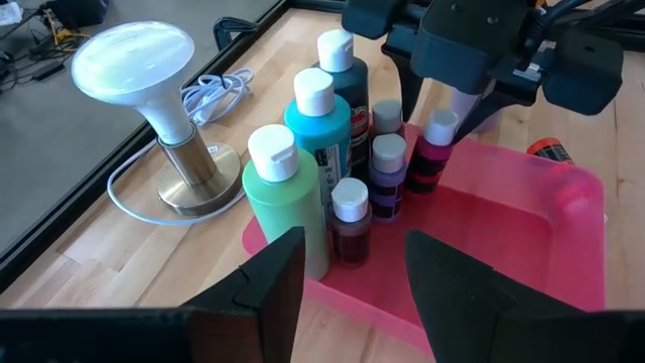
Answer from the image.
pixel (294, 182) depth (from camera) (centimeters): 19.6
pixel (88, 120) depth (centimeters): 187.5
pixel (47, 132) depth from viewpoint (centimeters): 183.3
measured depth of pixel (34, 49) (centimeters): 238.7
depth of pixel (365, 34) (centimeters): 24.3
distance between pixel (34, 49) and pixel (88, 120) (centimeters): 111.4
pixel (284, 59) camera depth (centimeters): 53.3
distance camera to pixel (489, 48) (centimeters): 16.3
